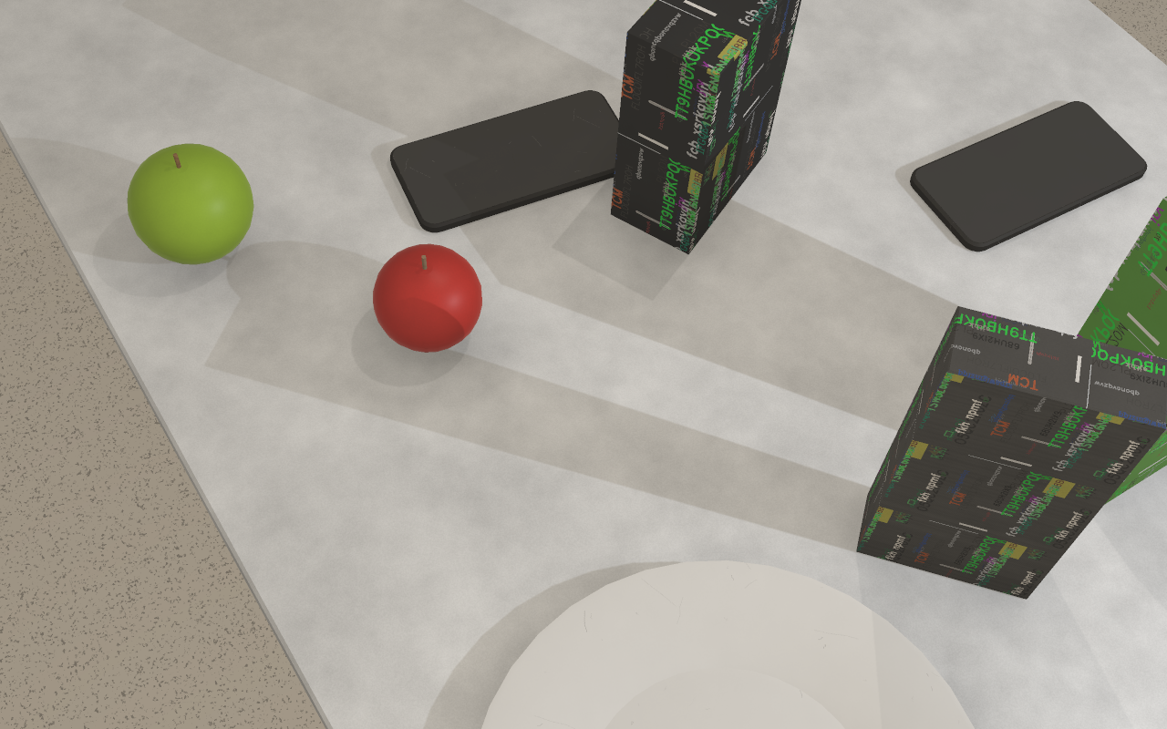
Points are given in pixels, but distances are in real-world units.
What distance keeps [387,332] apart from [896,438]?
28.8 cm

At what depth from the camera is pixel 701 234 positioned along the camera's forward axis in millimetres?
825

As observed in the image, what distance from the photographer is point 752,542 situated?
2.348 ft

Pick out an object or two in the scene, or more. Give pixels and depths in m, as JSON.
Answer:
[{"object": "phone", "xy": [1027, 175], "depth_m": 0.859}]

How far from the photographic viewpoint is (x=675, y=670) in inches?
26.36

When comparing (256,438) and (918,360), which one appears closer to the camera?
(256,438)

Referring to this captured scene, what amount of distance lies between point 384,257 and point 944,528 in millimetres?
370

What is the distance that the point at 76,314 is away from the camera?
5.107 ft

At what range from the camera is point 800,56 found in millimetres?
923

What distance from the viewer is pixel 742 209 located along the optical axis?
0.845 m

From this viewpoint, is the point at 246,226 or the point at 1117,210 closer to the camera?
the point at 246,226

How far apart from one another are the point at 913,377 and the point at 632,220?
0.199 meters

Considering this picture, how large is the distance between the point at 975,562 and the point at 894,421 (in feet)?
0.347

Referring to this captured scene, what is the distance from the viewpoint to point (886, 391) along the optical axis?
30.43 inches

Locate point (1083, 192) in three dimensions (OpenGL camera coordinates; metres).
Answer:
(0.325, 0.112, -0.853)

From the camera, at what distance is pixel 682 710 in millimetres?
659

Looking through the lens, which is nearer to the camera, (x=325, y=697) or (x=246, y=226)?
(x=325, y=697)

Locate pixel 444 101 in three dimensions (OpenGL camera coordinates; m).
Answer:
(-0.094, 0.177, -0.886)
